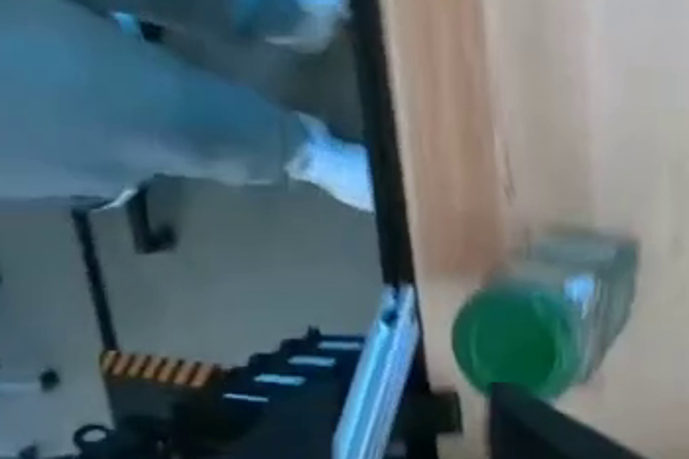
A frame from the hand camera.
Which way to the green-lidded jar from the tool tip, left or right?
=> right
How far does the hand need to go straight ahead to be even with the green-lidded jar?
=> Around 10.0 cm forward.
